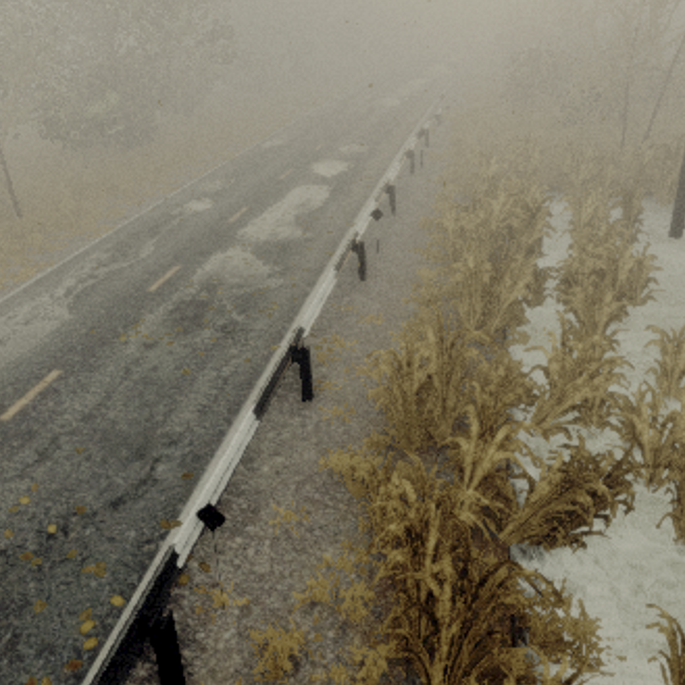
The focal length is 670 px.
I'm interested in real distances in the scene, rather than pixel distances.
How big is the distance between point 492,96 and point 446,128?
26.8 feet

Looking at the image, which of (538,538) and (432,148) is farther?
(432,148)

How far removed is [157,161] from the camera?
27.1 meters

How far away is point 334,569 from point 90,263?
11.6 metres

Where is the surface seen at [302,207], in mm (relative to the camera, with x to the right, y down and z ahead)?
(-1250, -4160, 19833)

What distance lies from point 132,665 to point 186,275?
32.1 feet

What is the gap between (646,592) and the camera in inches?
326

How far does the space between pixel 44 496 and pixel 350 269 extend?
9.02 metres

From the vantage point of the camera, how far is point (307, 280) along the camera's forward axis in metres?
14.8

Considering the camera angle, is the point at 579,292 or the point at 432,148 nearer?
the point at 579,292

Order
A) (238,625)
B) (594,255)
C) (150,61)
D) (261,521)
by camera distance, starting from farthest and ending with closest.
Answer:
(150,61)
(594,255)
(261,521)
(238,625)

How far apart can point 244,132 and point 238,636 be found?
31.1 m

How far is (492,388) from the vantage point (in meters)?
9.57

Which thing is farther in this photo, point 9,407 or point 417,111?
point 417,111

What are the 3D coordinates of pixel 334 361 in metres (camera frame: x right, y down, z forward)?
(-0.21, 0.26, 11.87)

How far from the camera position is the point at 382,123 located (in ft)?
107

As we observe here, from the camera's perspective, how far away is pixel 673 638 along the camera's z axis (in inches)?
262

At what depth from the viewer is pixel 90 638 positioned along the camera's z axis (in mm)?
6712

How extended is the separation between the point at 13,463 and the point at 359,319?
6.84m

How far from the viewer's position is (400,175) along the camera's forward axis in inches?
927

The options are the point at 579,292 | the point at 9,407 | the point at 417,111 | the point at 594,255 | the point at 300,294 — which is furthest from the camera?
the point at 417,111
